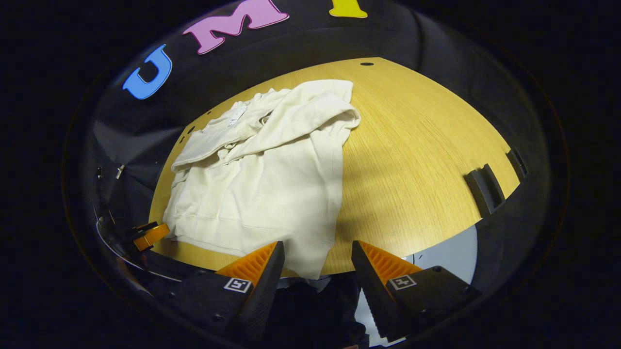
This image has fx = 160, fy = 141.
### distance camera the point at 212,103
Estimated at 593mm.

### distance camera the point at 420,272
Estimated at 61mm.

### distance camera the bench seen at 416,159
Estimated at 185mm.

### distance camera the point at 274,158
Estimated at 249mm.

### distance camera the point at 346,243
Estimated at 162mm.

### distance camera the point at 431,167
Estimated at 172mm.

